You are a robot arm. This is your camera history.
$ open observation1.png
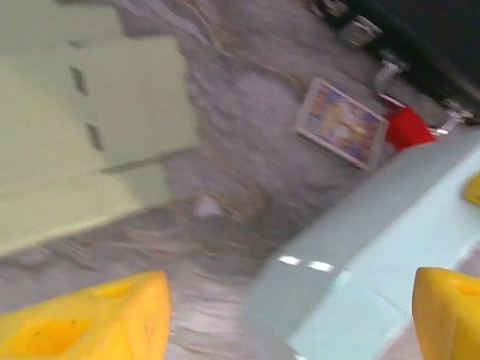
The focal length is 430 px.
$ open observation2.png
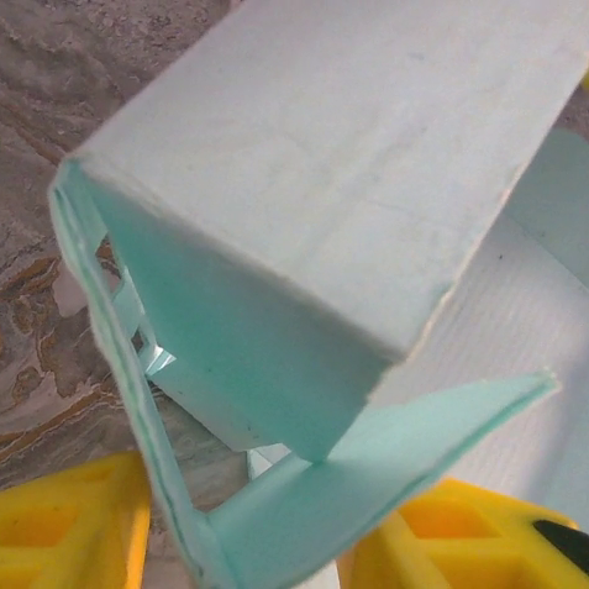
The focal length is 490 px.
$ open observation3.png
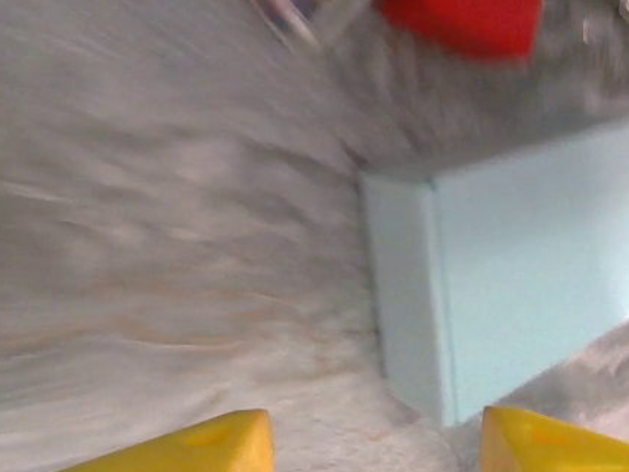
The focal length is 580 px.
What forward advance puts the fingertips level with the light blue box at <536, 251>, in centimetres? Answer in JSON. {"result_cm": 14.4}
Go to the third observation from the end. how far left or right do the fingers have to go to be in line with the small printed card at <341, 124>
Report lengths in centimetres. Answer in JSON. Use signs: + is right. {"right_cm": 5.1}
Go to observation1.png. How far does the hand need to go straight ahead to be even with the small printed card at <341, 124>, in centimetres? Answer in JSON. {"result_cm": 30.8}
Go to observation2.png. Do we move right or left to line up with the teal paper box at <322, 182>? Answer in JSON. {"result": "right"}
